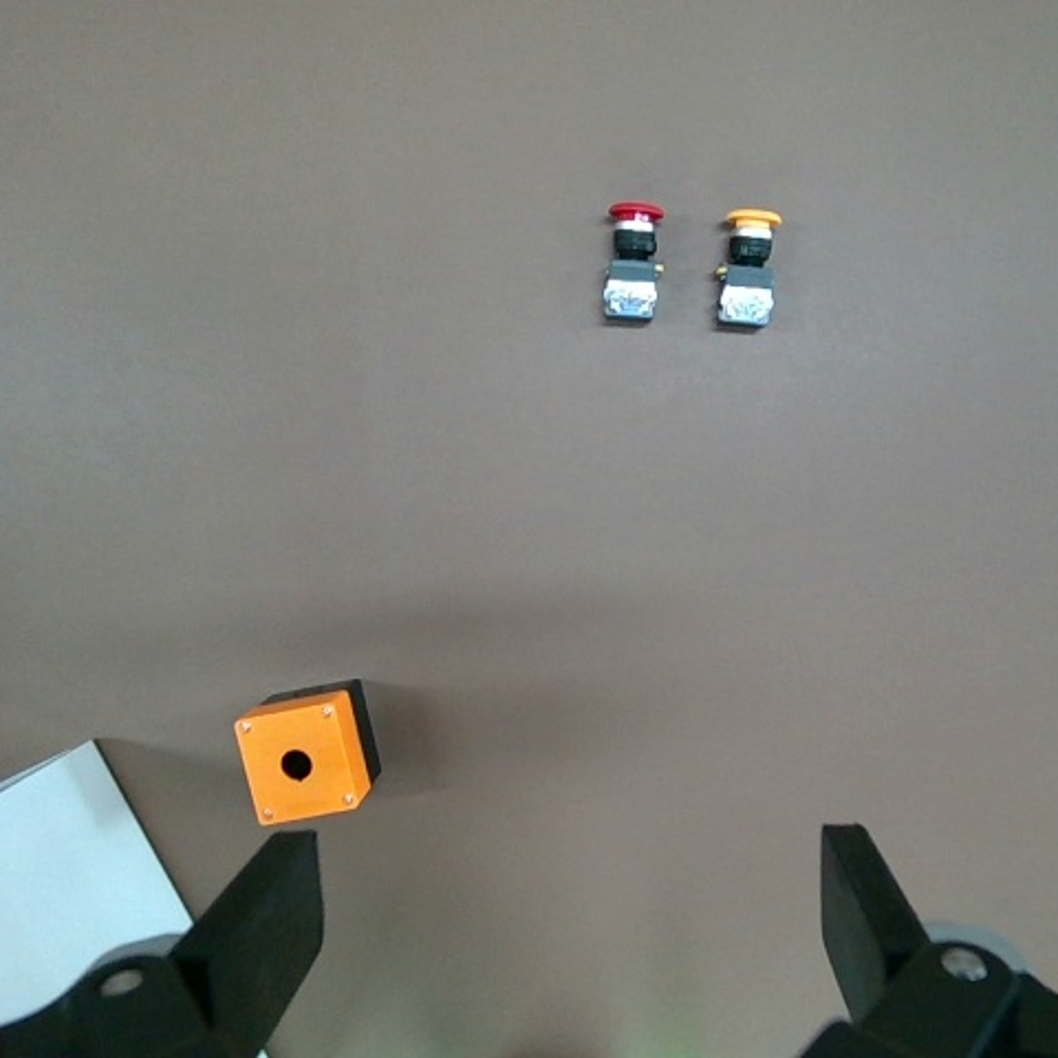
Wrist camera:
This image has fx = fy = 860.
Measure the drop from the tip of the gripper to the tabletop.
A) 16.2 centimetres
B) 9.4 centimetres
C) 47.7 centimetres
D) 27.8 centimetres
C) 47.7 centimetres
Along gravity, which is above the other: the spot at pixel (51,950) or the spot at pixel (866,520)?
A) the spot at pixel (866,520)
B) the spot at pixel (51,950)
B) the spot at pixel (51,950)
